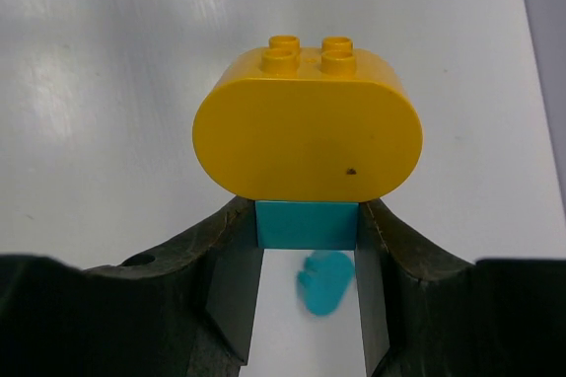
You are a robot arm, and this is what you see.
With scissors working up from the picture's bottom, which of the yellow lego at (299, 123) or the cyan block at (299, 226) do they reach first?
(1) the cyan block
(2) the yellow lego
1
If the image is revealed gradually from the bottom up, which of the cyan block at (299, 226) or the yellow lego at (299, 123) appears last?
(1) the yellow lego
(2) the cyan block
1
